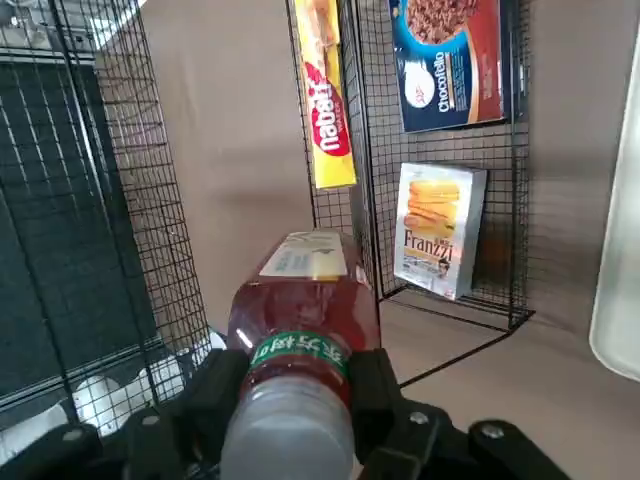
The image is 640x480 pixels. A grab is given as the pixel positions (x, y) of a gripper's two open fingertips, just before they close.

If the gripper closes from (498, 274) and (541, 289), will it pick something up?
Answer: Yes

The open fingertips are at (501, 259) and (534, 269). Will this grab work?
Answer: Yes

